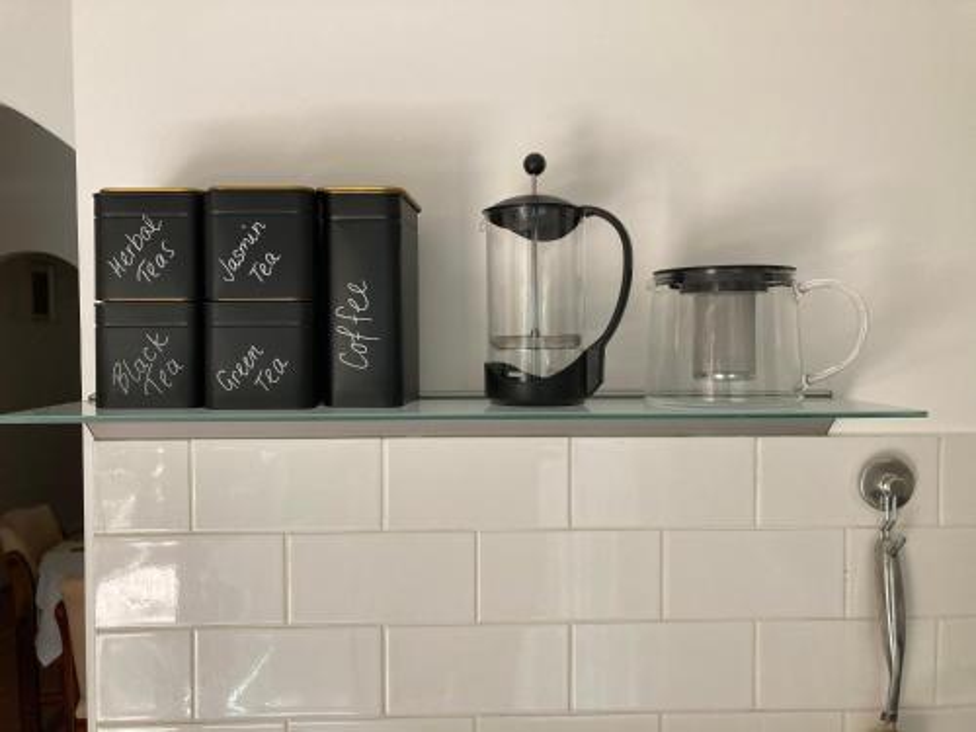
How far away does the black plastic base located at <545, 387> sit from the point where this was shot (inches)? The camera is 42.8 in from the black plastic base located at <545, 387>.
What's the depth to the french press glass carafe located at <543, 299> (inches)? Estimated at 44.7 in.
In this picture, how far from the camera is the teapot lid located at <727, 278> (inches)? Its depth is about 43.1 in.
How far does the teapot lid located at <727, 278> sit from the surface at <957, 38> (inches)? ~14.3 in
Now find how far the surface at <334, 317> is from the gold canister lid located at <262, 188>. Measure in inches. 4.9 in or so.
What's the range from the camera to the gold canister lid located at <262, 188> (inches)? Its depth is about 43.0 in.
